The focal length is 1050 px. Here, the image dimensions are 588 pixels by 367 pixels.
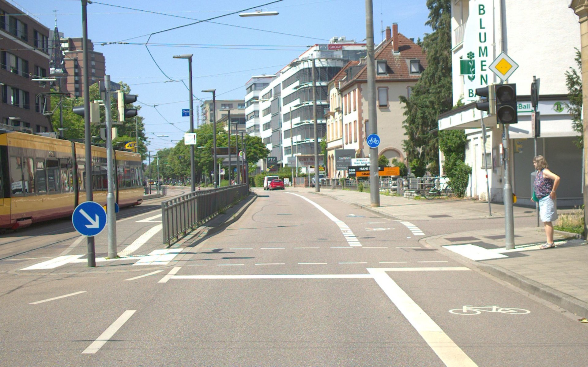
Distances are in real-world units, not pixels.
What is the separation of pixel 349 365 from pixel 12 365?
2782 millimetres

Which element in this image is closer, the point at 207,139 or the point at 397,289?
the point at 397,289

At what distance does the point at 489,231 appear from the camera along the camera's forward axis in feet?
85.5

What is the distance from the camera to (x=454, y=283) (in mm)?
15324

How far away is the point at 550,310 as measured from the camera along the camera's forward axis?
12239 millimetres

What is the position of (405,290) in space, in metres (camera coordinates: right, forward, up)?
(1.56, 14.47, -1.51)

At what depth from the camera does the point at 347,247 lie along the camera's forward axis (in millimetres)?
22509

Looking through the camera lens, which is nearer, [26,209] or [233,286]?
[233,286]

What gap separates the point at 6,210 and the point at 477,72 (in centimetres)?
1945

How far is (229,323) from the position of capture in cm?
1117

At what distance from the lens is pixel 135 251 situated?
2186cm

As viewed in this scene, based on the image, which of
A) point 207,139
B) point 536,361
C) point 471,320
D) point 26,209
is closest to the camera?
point 536,361

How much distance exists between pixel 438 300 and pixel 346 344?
12.0 feet

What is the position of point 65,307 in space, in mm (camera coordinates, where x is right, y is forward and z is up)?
(-2770, 12836, -1557)

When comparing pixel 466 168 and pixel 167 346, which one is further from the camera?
pixel 466 168

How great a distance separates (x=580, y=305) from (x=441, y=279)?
160 inches

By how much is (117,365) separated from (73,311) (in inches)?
151

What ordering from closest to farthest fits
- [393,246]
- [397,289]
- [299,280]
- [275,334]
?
[275,334] < [397,289] < [299,280] < [393,246]

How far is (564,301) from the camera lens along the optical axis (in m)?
12.2

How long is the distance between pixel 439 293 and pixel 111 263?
762cm

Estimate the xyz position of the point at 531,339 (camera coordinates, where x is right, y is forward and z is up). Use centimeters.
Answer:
(231, 1009, -152)

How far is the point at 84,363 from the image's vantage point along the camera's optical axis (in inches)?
346

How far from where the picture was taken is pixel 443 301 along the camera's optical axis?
1325 centimetres
